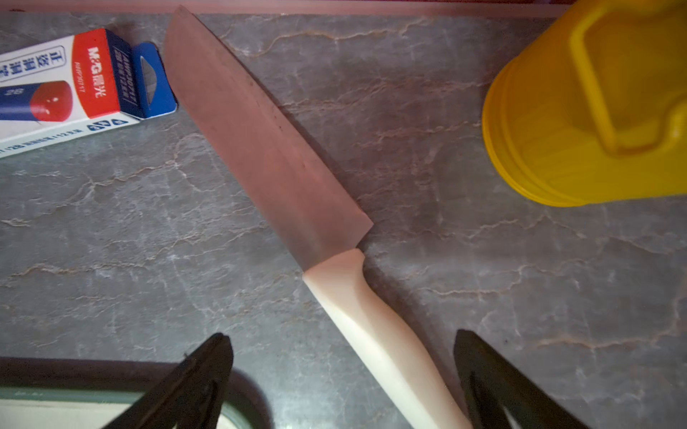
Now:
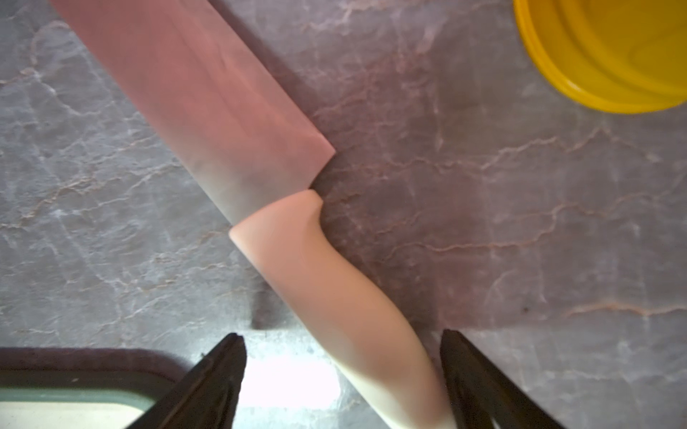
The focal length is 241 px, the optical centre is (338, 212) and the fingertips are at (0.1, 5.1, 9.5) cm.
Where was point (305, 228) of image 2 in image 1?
[355, 273]
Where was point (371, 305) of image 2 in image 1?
[398, 330]
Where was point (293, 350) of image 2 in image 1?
[334, 369]
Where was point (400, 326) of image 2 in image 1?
[418, 347]
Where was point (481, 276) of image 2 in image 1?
[473, 314]
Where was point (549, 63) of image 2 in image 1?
[507, 175]
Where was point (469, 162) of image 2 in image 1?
[460, 233]
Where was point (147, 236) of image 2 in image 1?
[234, 276]
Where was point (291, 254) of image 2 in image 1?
[346, 292]
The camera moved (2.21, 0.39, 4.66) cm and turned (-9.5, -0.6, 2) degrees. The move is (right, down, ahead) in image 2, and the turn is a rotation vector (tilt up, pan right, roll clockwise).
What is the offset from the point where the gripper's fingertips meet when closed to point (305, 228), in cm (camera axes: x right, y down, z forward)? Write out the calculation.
Same point in image 1: (355, 273)
Lens distortion: small
With the camera's turn undone = (355, 273) rotated by (9.5, 0.6, -2) degrees = (358, 231)
Parallax in x = 358 − 305 = 53 px
Pixels from centre = 358 − 338 = 20 px
Depth = (focal length × move right − pixels from centre × move ahead) / parallax = (241 × 2.21 − 20 × 4.66) / 53 = (532.61 − 93.2) / 53 = 439.41 / 53 = 8.3 cm
Right of the camera = (x − centre x) × depth / focal length = (305 − 338) × 8.3 / 241 = -1.1 cm
Down from the camera = (y − centre y) × depth / focal length = (228 − 212) × 8.3 / 241 = 0.6 cm
Offset = (right, down, depth) − fingertips = (-1.1, 0.6, 8.3) − (0.1, 5.1, 9.5) = (-1.2, -4.5, -1.2) cm
Between the fingers? no
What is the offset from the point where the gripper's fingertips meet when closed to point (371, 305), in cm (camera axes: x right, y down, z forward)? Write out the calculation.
Same point in image 1: (398, 330)
Lens distortion: small
With the camera's turn undone = (398, 330) rotated by (9.5, 0.6, -2) degrees = (400, 282)
Parallax in x = 400 − 371 = 29 px
Pixels from centre = 400 − 338 = 62 px
Depth = (focal length × move right − pixels from centre × move ahead) / parallax = (241 × 2.21 − 62 × 4.66) / 29 = (532.61 − 288.92) / 29 = 243.69 / 29 = 8.4 cm
Right of the camera ≈ 1.1 cm
Down from the camera ≈ 3.0 cm
Offset = (right, down, depth) − fingertips = (1.1, 3.0, 8.4) − (0.1, 5.1, 9.5) = (1.0, -2.1, -1.1) cm
Between the fingers? no
